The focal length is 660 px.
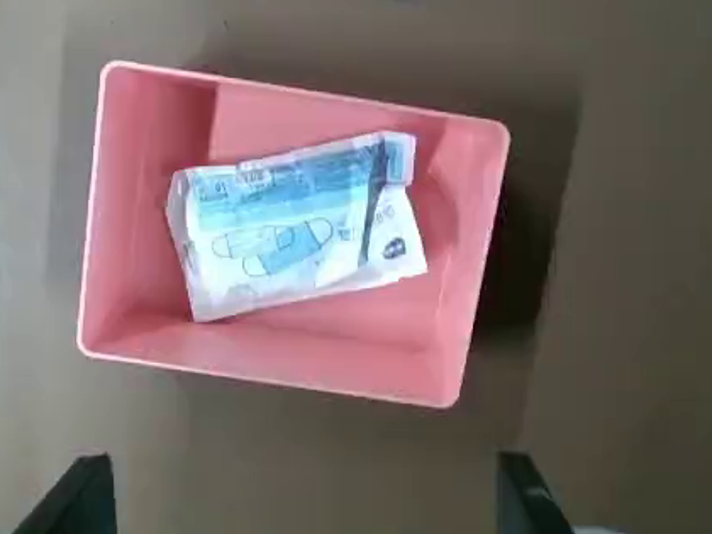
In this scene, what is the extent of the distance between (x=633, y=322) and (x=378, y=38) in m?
0.368

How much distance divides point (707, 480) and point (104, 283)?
626 millimetres

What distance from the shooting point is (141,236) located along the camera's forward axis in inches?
24.11

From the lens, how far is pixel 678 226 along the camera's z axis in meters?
0.626

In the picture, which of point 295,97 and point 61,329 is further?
point 61,329

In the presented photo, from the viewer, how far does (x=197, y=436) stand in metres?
0.670

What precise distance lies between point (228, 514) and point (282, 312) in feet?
0.742

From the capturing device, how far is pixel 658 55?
588 millimetres

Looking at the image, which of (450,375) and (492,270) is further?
(492,270)

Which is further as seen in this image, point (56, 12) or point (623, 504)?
point (623, 504)

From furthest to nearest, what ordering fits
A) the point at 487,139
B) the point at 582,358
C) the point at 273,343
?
the point at 582,358 → the point at 273,343 → the point at 487,139

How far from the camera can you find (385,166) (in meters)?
0.589

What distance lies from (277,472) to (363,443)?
3.69 inches

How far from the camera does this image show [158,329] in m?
0.602

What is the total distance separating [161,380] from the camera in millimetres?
656

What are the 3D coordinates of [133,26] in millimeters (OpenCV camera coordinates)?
(-201, -217, 576)

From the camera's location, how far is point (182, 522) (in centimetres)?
69.2

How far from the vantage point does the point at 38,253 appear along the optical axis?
24.54 inches

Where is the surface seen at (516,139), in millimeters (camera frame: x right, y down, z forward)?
(148, -118, 605)

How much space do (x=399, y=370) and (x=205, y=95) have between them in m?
0.305

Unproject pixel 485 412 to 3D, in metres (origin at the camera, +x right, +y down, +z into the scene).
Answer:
(0.130, 0.145, 0.668)

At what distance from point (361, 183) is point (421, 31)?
14.8cm

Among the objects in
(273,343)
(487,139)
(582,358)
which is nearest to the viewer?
(487,139)
